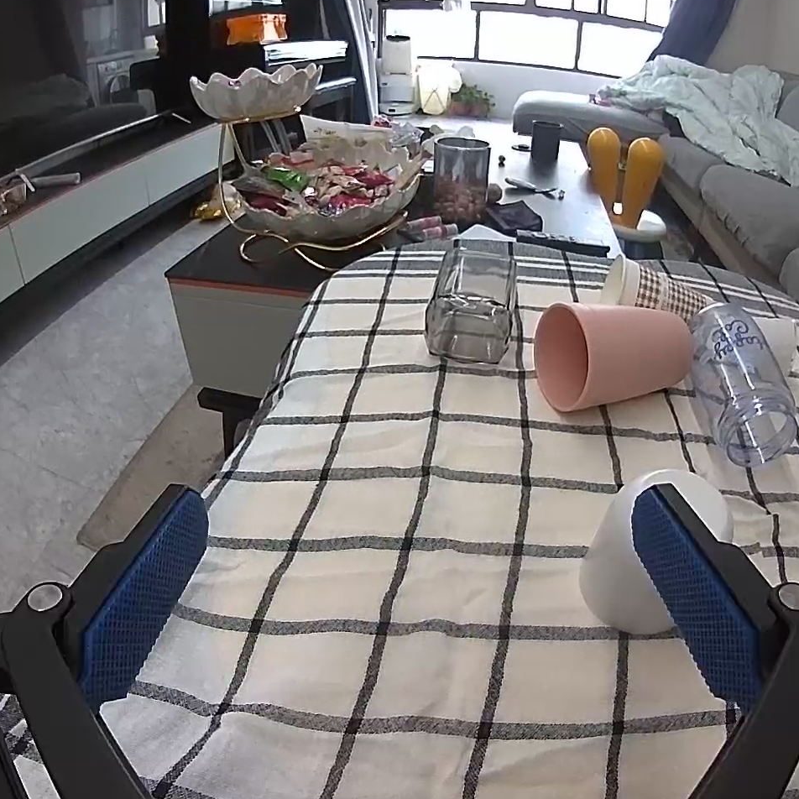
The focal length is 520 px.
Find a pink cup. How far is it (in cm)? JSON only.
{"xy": [595, 353], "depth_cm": 31.1}
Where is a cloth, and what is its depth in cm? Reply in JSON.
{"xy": [381, 596], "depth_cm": 23.3}
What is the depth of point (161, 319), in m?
1.384
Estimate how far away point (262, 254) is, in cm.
76.6
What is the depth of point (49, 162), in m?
1.419
